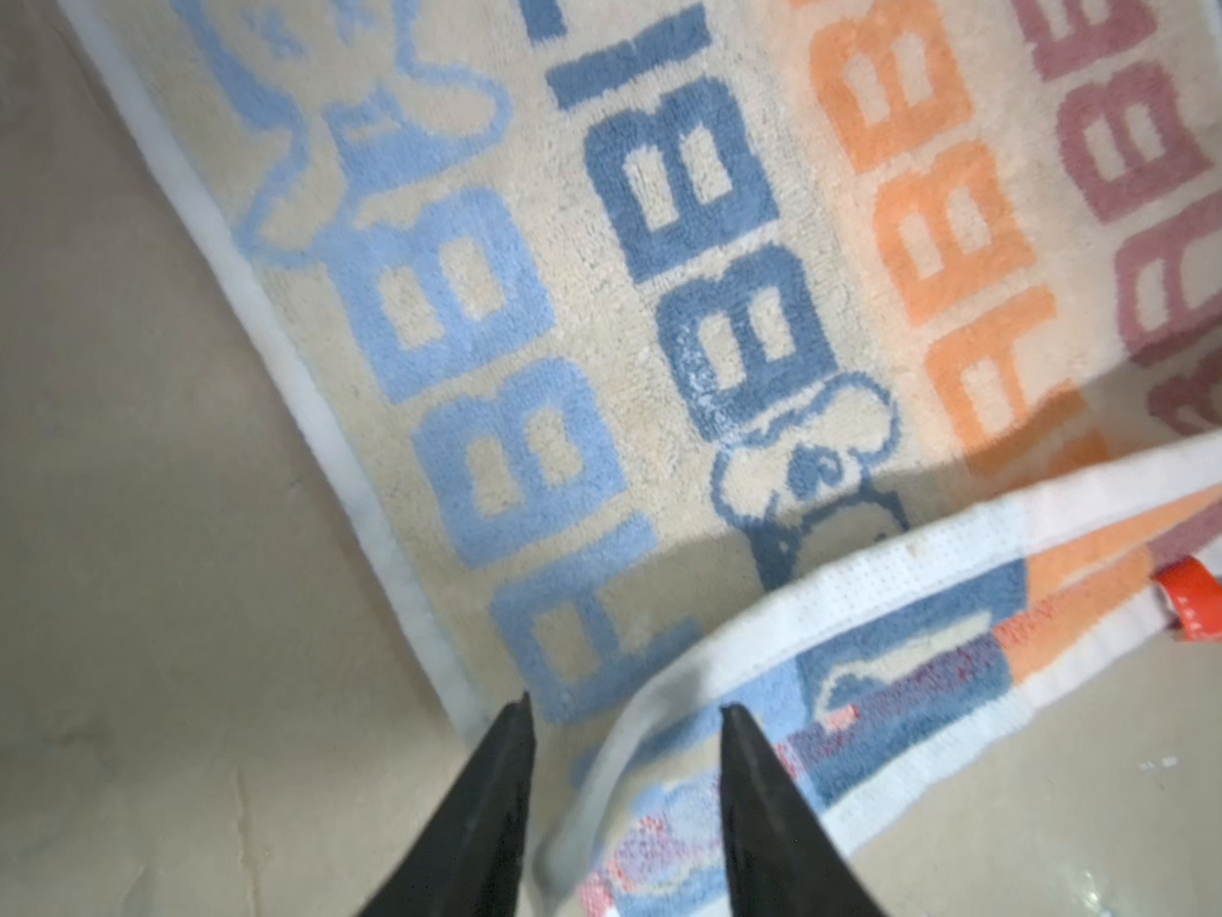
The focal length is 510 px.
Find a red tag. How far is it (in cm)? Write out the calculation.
Location: (1191, 608)
Endpoints: (1181, 561), (1217, 642)
Apparent span = √((1217 − 1181)² + (642 − 561)²) = 89 px
True span ≈ 2.6 cm
Distance from the camera = focal length × true span ÷ apparent span = 510 × 2.6 ÷ 89 = 14.9 cm
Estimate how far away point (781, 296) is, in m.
0.119
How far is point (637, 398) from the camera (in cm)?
11.7
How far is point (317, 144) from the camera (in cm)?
11.0
